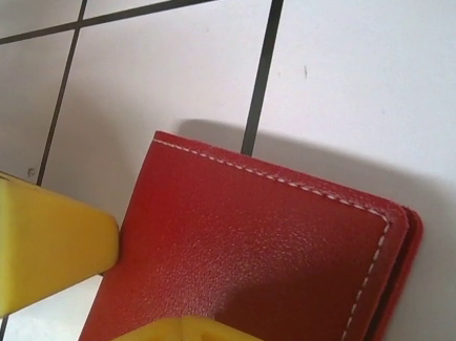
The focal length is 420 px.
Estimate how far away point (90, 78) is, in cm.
17.4
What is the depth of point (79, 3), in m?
0.19
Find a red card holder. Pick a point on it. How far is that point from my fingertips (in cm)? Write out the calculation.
Where the fingertips would meet: at (184, 340), depth ≈ 9.3 cm
Red card holder: at (278, 253), depth ≈ 9.5 cm
Forward = object depth - fingertip depth = 9.5 - 9.3 = 0.2 cm
Right of the fingertips ≈ 2.2 cm
Down from the fingertips ≈ -1.9 cm
Distance = √(forward² + right² + down²) = √(0.2² + 2.2² + (-1.9)²) = 2.9 cm
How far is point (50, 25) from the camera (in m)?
0.20
